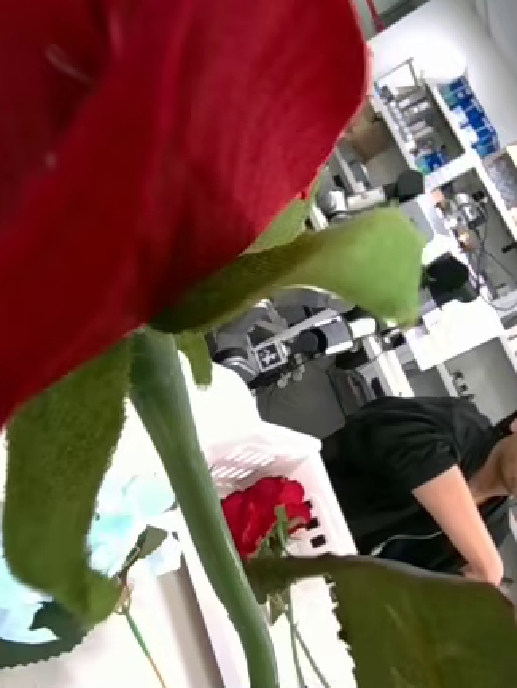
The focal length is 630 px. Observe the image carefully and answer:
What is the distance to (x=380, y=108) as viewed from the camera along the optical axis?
6163mm

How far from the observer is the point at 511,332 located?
5.219 m

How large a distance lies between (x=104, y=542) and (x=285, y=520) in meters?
0.383

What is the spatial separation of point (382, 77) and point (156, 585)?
643.1cm

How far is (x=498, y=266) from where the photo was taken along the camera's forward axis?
17.545ft

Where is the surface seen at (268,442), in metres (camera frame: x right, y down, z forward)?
(0.011, 0.117, 0.729)

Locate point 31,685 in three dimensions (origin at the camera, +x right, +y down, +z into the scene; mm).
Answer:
(-156, 234, 406)

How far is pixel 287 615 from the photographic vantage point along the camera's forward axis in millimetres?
748

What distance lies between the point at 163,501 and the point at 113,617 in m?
0.161

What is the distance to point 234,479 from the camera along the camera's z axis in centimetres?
79.0

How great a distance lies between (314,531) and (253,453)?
0.167 metres

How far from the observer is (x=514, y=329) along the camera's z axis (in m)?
5.221

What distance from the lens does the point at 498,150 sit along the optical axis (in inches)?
223.96

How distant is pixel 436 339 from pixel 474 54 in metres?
4.256

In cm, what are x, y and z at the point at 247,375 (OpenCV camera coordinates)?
(-4.4, 12.8, 245.6)

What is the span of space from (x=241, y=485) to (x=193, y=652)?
0.892 ft

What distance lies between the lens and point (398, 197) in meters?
2.336

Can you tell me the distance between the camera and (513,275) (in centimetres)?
528.5
